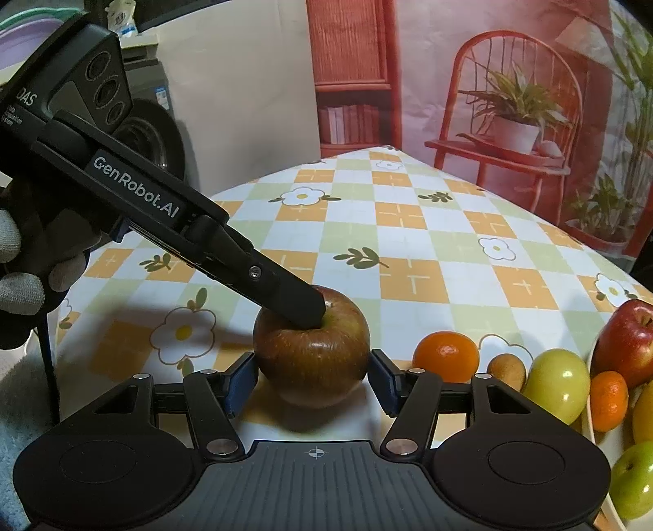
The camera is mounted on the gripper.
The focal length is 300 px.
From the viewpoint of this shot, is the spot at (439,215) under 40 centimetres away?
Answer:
Yes.
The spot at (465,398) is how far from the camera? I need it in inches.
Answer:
Approx. 3.3 inches.
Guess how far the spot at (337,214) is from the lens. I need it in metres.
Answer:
Approx. 0.334 metres.
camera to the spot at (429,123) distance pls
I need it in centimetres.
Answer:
Approx. 67.6 centimetres.
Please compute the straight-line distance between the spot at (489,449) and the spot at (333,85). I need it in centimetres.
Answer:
Approx. 77.3 centimetres.
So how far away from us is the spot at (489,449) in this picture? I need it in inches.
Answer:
Approx. 2.0 inches.
